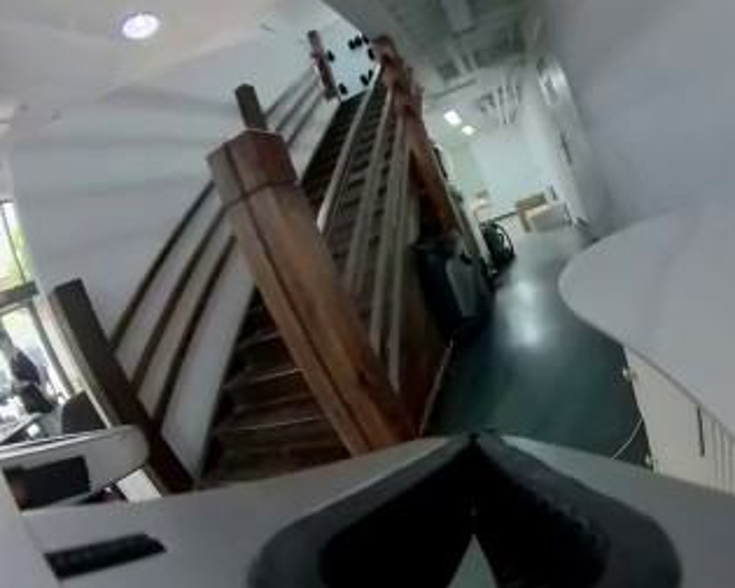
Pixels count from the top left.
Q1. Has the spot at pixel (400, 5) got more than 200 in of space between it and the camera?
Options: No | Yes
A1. No

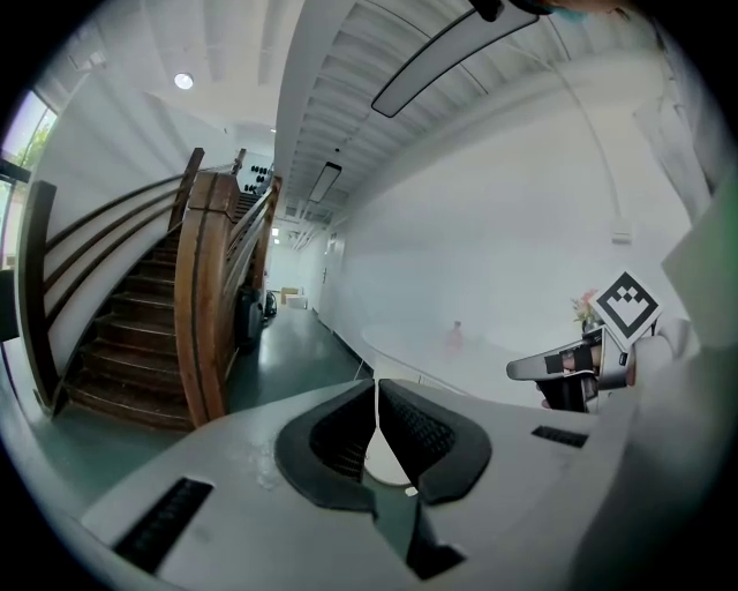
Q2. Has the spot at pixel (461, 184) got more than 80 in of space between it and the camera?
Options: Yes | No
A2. No

